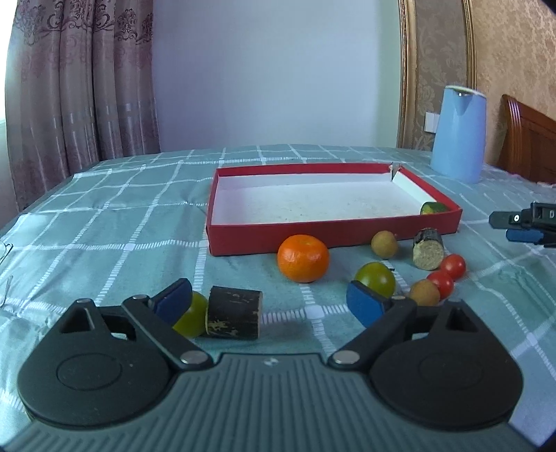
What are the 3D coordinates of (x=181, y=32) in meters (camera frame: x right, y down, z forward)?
(-0.443, -0.931, 0.976)

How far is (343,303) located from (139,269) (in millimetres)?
185

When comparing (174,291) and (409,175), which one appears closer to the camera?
(174,291)

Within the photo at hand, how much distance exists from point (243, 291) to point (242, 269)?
67 millimetres

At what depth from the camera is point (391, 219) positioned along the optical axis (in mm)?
246

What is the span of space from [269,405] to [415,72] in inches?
47.23

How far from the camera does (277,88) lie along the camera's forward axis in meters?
1.076

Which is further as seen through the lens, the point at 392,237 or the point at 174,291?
the point at 392,237

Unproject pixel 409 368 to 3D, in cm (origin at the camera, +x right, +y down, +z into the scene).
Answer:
(3.5, 3.7, 5.0)

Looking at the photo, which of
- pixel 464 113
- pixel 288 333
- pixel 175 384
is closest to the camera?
pixel 175 384

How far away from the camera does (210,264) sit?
9.19 inches

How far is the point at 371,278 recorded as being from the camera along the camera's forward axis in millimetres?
179

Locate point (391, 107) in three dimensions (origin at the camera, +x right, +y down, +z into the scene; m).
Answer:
(0.555, -0.522, 1.026)

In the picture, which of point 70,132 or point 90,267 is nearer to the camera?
point 90,267

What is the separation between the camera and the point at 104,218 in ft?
1.027

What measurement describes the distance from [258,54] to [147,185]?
0.926 meters

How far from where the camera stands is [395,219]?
24.7 cm

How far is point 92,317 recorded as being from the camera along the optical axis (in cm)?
7.2

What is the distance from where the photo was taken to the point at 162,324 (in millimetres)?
76

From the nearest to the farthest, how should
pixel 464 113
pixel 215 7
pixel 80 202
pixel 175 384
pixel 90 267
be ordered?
1. pixel 175 384
2. pixel 90 267
3. pixel 80 202
4. pixel 464 113
5. pixel 215 7

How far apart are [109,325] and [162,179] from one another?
0.411 metres

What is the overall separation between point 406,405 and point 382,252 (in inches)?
8.23

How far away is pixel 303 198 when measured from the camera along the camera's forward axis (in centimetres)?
36.6
